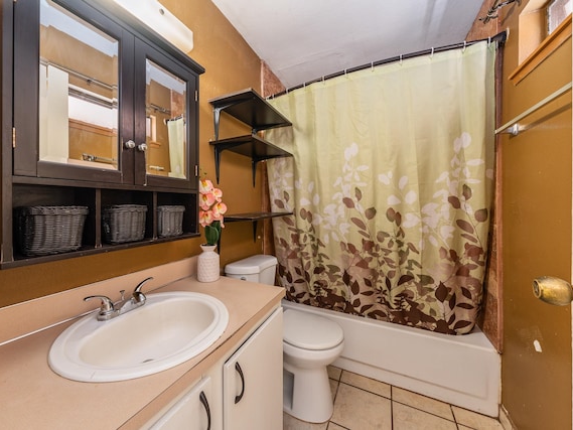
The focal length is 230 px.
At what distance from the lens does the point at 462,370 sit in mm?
1411

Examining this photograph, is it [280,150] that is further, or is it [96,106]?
[280,150]

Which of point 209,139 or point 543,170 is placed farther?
point 209,139

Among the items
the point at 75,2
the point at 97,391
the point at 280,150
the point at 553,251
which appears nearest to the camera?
the point at 97,391

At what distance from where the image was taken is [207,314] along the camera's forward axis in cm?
88

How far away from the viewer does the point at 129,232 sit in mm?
765

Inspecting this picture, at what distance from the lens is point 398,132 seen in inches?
59.0

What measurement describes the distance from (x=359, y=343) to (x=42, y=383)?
163 cm

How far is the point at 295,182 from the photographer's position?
180 centimetres

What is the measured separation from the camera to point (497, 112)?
135 centimetres

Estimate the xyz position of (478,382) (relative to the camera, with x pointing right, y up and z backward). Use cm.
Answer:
(107, -94, -138)

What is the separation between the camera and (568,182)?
87 centimetres

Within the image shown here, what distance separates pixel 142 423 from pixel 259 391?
54cm

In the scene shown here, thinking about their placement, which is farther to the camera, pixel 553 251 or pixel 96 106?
pixel 553 251

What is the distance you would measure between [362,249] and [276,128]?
1.12 m

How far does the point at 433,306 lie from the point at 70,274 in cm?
185

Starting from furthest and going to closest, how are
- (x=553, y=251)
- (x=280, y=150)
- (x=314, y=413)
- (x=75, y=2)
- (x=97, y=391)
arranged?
(x=280, y=150)
(x=314, y=413)
(x=553, y=251)
(x=75, y=2)
(x=97, y=391)

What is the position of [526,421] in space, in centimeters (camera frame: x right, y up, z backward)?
(109, -95, -115)

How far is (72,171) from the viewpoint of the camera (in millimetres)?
610

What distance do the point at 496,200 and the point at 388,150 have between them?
0.63 m

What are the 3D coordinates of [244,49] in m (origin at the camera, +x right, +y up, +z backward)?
(-0.32, 1.22, -1.69)

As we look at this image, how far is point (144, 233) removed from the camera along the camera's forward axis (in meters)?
0.83

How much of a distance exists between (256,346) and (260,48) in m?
2.01
